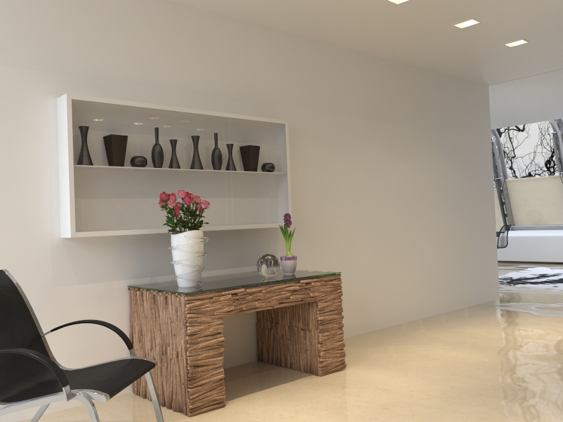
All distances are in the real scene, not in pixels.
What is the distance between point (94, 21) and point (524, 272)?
9.38 m

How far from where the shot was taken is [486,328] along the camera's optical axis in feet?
18.6

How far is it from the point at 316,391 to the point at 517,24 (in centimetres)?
379

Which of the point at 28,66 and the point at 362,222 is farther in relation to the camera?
the point at 362,222

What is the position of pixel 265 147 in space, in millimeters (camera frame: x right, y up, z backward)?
(-135, 532, -4691)

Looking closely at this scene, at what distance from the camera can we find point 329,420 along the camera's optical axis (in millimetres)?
3265

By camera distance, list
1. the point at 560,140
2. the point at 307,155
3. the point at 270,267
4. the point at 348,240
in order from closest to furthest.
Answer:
1. the point at 270,267
2. the point at 307,155
3. the point at 348,240
4. the point at 560,140

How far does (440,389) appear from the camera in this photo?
375 cm

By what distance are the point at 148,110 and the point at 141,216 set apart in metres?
0.75

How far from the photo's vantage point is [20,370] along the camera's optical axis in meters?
2.89

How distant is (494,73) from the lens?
22.9 feet

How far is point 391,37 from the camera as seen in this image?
5.43 metres

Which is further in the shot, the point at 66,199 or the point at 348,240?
the point at 348,240

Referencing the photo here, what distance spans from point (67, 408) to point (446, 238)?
466cm

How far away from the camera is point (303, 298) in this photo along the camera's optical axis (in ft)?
13.4

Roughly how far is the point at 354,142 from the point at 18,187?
129 inches

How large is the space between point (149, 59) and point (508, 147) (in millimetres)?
10547

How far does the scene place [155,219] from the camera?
3979 mm

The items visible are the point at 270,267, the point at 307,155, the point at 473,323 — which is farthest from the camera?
the point at 473,323

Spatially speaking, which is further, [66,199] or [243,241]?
[243,241]

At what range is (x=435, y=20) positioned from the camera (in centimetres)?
499

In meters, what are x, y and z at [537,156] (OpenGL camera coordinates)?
(5.66, 1.20, -12.34)

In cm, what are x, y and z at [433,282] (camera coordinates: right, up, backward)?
(178, -83, -655)
